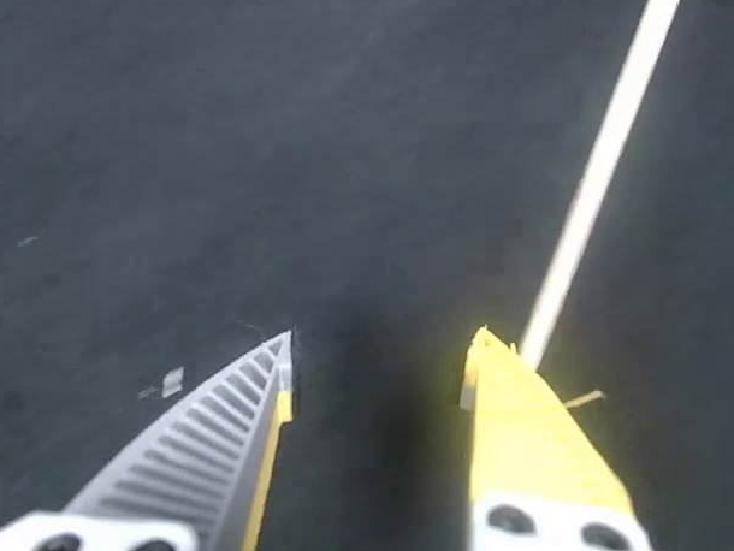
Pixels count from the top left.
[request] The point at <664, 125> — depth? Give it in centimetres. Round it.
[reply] 17
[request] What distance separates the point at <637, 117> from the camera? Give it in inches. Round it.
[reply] 7
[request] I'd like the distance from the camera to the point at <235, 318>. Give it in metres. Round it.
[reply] 0.15
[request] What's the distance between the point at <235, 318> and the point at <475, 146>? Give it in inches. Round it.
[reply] 3
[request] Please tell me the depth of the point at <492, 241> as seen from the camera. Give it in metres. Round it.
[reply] 0.16
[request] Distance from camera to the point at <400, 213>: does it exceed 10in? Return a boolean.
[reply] False
